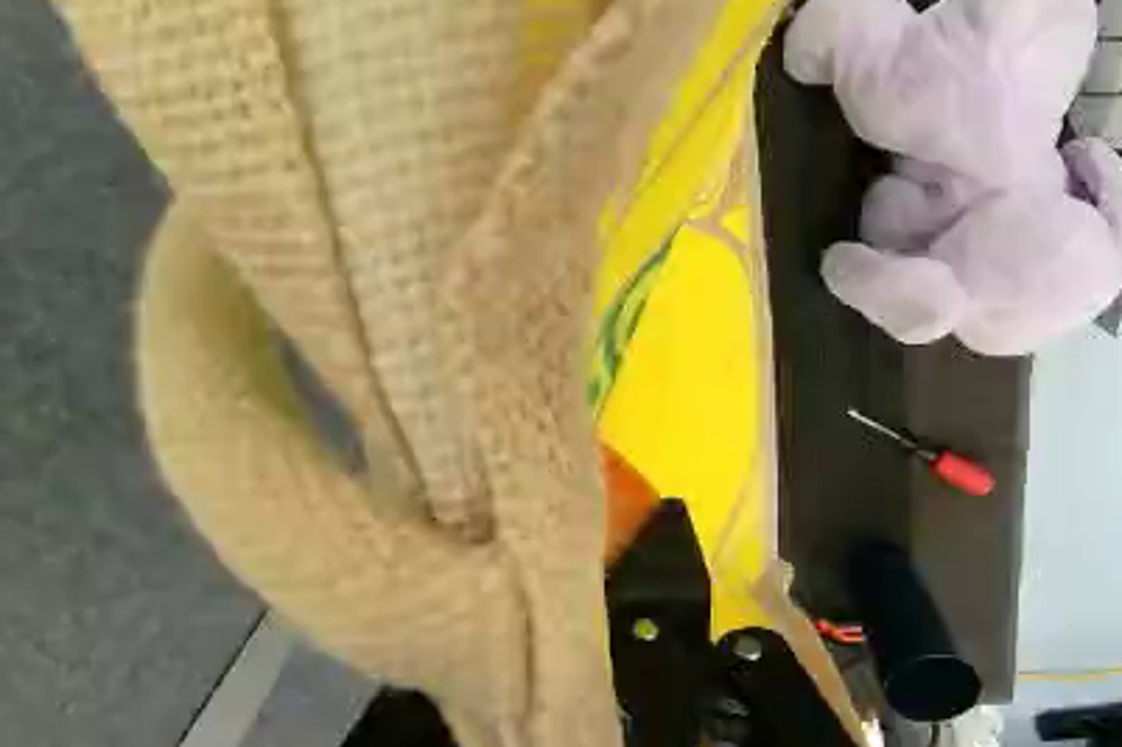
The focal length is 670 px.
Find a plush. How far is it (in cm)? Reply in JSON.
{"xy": [1003, 239], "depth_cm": 44.4}
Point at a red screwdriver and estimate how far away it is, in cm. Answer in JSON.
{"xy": [952, 471], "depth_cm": 69.2}
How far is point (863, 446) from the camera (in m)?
0.706
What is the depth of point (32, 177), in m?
0.356
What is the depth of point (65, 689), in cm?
32.5
